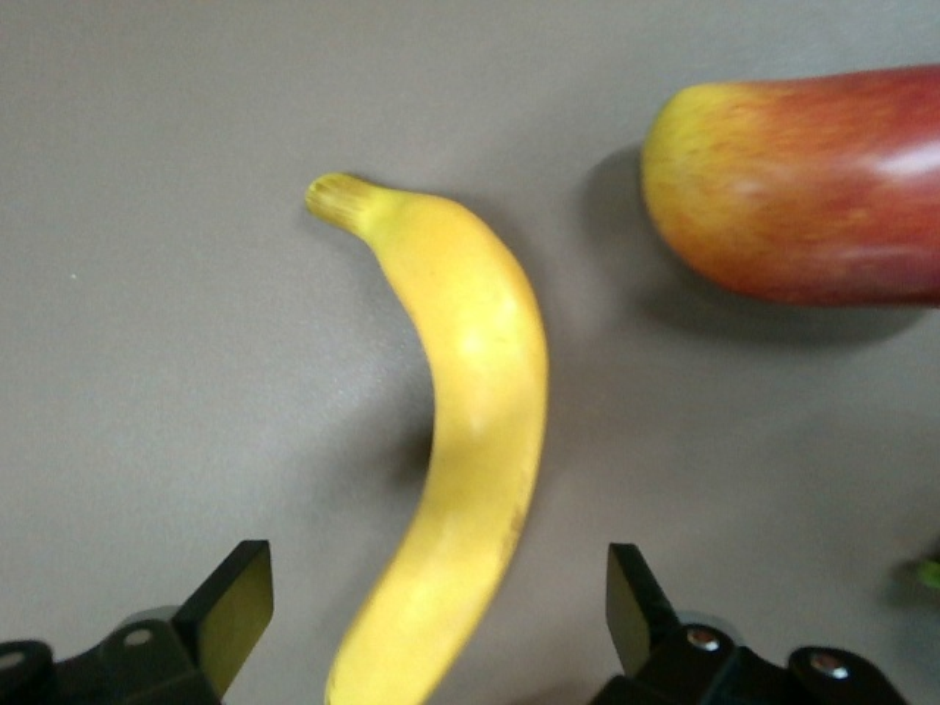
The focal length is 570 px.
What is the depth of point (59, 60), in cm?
19.7
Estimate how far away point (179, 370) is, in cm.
20.8
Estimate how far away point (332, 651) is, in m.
0.218
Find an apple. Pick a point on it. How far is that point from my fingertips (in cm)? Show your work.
Where the fingertips would meet: pixel (438, 574), depth: about 16.4 cm
Apple: pixel (790, 190), depth: about 14.3 cm
Forward = object depth - fingertip depth = 14.3 - 16.4 = -2.1 cm
Right of the fingertips: about 9.0 cm
Down from the fingertips: about -10.5 cm
Total distance = sqrt(forward^2 + right^2 + down^2) = sqrt((-2.1)^2 + 9.0^2 + (-10.5)^2) = 14.0 cm
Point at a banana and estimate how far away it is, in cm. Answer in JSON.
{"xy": [461, 287], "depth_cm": 17.0}
